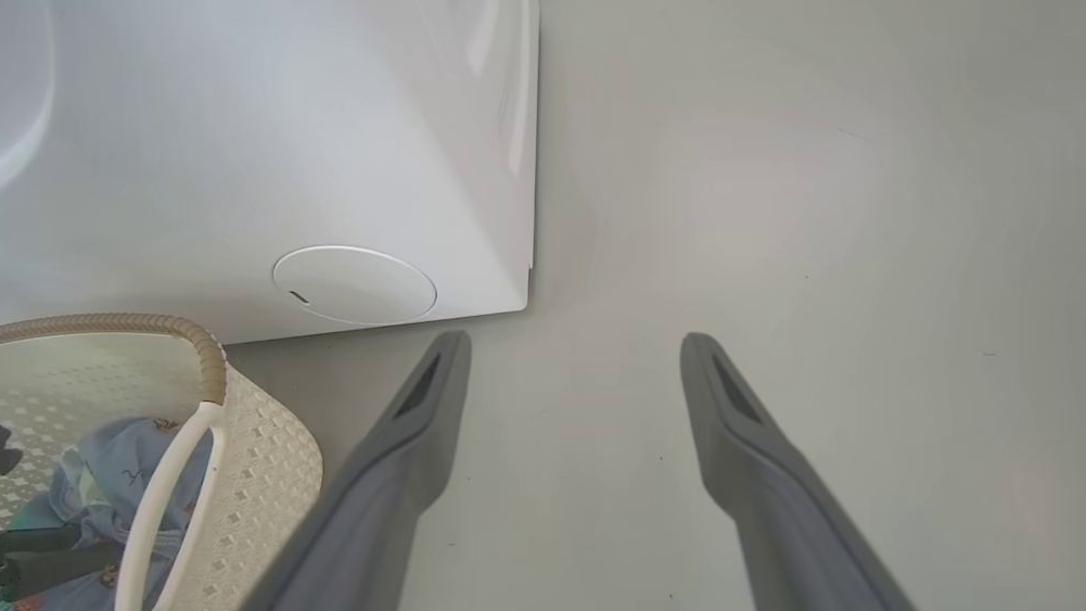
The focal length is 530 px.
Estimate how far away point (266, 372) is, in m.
0.45
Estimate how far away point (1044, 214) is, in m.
0.34
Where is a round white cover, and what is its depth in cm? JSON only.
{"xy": [355, 283], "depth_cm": 36.1}
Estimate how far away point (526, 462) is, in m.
0.39
